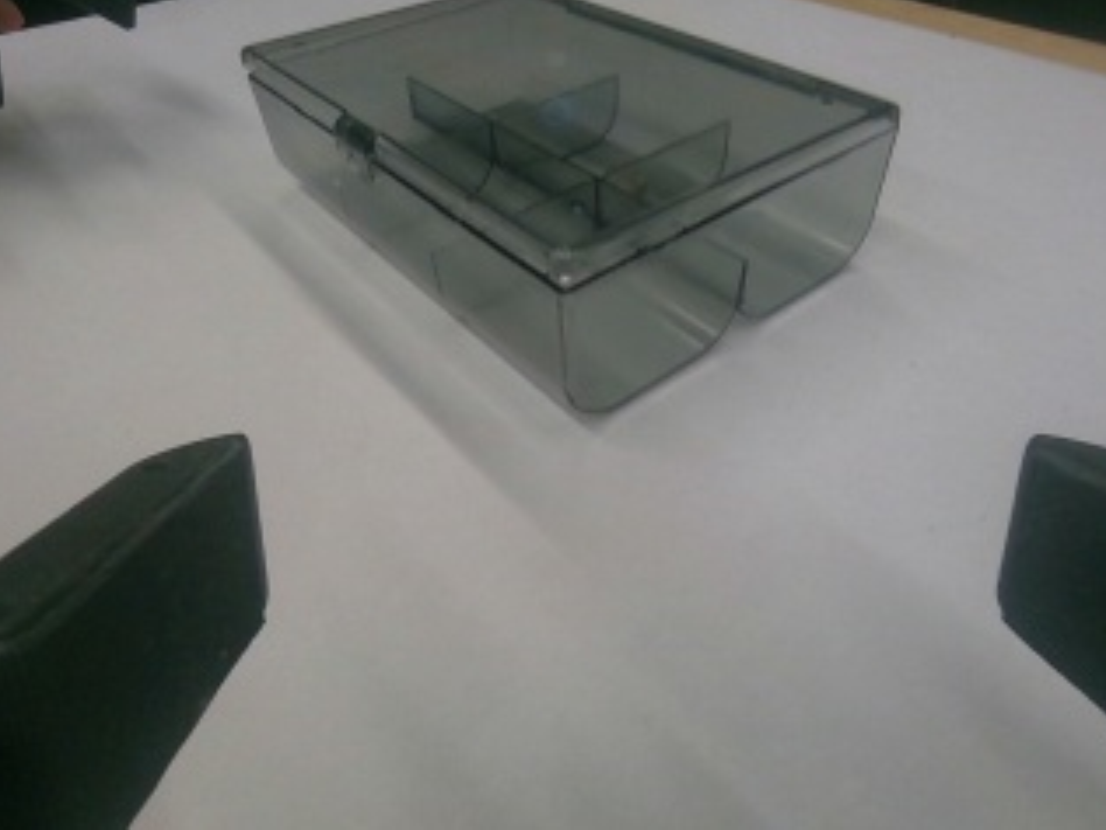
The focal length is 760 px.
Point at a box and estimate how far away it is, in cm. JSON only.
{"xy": [614, 180], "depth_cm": 23.9}
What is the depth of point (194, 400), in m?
0.212
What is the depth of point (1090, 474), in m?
0.076
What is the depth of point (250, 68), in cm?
26.8
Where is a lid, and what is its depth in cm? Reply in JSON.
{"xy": [582, 127], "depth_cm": 30.0}
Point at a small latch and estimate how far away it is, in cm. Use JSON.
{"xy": [355, 138], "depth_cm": 21.3}
